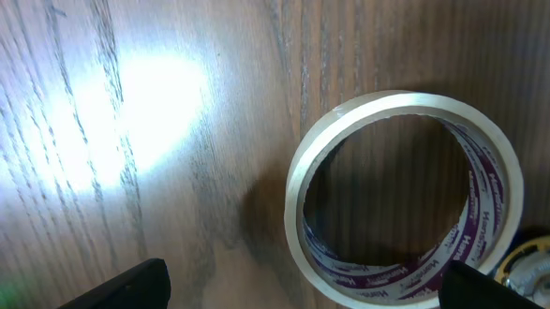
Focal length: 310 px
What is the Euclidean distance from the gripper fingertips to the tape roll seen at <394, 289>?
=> 5.9 centimetres
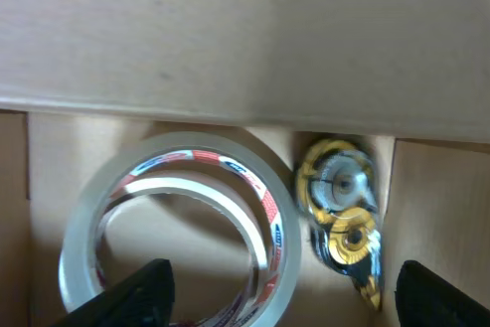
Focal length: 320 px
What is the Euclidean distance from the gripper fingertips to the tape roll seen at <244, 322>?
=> 5.8 centimetres
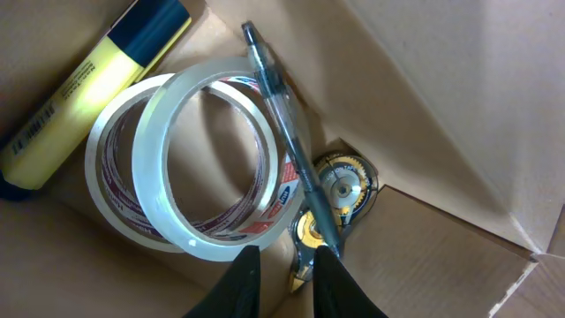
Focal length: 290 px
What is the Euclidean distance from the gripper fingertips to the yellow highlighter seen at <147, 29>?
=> 11.3 centimetres
